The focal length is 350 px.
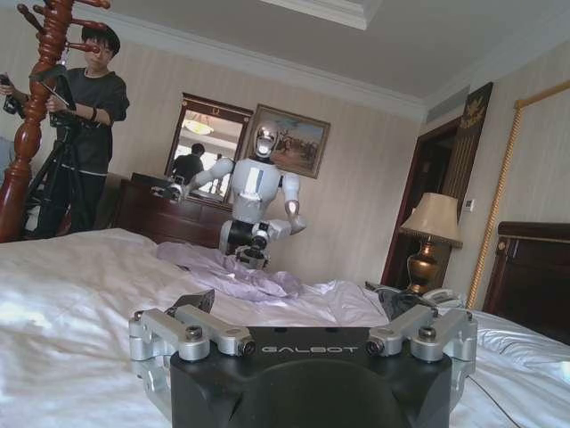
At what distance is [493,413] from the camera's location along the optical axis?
56.4 cm

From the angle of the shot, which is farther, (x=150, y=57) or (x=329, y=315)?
(x=150, y=57)

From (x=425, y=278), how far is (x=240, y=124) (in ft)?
7.66

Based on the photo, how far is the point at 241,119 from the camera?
362.8cm

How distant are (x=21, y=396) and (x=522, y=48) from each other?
119.41 inches

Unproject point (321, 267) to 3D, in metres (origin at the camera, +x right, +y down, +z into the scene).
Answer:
(0.434, 0.551, 3.733)

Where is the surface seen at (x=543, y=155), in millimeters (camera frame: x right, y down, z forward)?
(1444, -334, 1904)

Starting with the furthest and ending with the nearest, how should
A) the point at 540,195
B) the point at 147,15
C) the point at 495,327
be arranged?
the point at 147,15, the point at 540,195, the point at 495,327

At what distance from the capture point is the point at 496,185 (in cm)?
223.3

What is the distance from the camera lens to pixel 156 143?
3.62m

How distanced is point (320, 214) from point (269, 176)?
68.52 inches

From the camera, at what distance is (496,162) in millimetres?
2306

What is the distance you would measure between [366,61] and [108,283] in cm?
311.6

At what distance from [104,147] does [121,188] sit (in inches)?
39.50

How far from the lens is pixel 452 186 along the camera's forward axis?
8.971 ft

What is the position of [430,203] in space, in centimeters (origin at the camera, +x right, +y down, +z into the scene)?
(103.7, -8.7, 241.8)

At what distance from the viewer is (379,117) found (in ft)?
12.29

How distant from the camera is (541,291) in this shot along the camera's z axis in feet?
5.37

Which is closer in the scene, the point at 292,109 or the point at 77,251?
the point at 77,251

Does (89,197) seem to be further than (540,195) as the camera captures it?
Yes

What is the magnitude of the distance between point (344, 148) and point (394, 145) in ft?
1.78

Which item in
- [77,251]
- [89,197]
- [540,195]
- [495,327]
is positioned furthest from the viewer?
[89,197]

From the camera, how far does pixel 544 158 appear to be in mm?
1893
